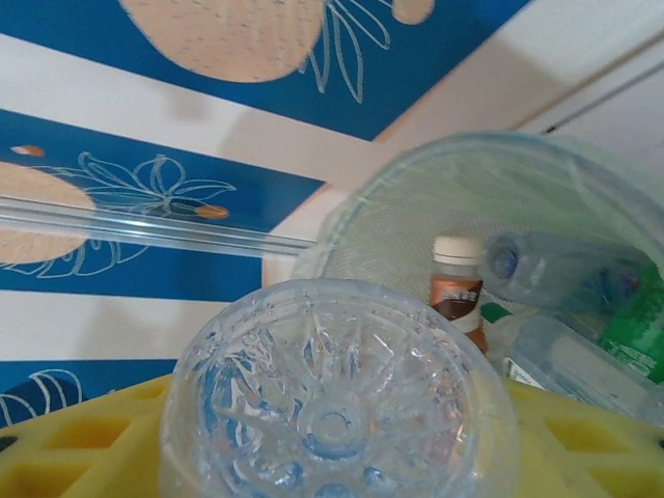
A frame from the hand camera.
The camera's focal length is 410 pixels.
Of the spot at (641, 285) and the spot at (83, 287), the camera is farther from the spot at (83, 287).
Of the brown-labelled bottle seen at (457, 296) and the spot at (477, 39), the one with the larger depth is the spot at (477, 39).
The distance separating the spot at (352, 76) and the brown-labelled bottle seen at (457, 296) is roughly 10.4 inches.
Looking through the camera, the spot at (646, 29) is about 14.8 inches away.
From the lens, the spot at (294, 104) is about 18.1 inches away.
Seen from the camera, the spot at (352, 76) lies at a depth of 16.6 inches.
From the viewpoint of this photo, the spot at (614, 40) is 15.4 inches away.
